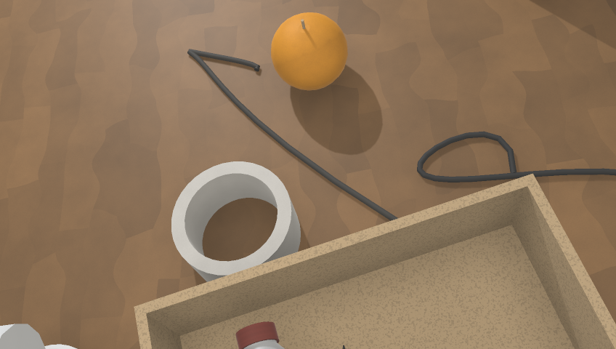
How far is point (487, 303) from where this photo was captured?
0.466m

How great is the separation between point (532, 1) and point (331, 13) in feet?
0.654

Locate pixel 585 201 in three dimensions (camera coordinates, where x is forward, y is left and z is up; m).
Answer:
(0.495, -0.227, -0.022)

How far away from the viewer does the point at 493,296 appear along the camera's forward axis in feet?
1.536

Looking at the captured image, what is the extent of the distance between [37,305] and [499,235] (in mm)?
396

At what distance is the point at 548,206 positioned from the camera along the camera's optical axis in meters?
0.419

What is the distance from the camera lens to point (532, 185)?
42.9 centimetres

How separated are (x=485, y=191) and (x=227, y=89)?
10.98 inches

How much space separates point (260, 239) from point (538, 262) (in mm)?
225

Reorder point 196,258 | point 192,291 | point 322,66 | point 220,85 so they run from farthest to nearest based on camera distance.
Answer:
point 220,85
point 322,66
point 196,258
point 192,291

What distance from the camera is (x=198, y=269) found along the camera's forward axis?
46.5 cm

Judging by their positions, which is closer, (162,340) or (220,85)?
(162,340)

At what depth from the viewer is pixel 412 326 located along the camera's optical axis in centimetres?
46.6

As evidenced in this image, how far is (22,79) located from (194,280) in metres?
0.312

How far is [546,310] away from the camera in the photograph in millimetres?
458

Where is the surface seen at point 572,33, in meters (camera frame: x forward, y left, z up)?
(0.571, -0.250, 0.133)

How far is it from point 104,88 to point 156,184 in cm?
13.4

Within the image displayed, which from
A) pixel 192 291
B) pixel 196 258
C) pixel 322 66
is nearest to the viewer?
pixel 192 291

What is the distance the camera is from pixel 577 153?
51.5 centimetres

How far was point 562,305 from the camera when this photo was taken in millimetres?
438

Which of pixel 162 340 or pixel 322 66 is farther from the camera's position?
pixel 322 66

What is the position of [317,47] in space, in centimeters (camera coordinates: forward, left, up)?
(53.0, -0.9, 11.1)
